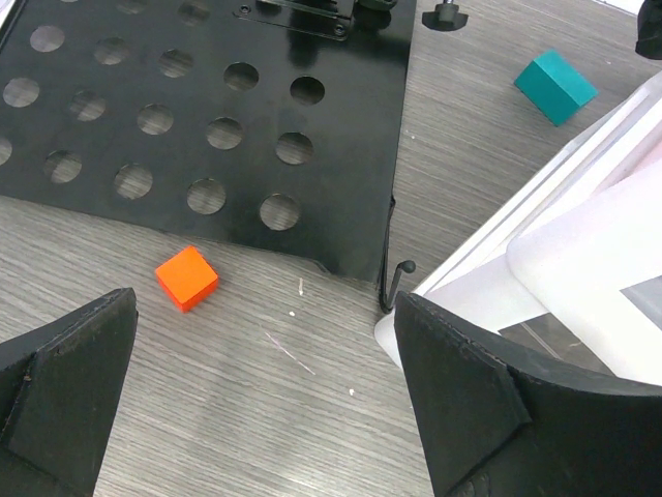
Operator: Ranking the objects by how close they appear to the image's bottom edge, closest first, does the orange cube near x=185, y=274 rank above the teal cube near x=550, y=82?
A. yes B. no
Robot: A.
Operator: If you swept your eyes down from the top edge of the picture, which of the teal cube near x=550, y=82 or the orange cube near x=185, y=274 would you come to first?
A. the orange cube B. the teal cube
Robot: B.
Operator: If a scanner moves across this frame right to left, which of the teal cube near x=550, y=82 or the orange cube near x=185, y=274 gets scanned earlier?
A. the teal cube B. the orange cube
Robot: A.
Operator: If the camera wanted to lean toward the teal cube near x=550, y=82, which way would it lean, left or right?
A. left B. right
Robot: B.
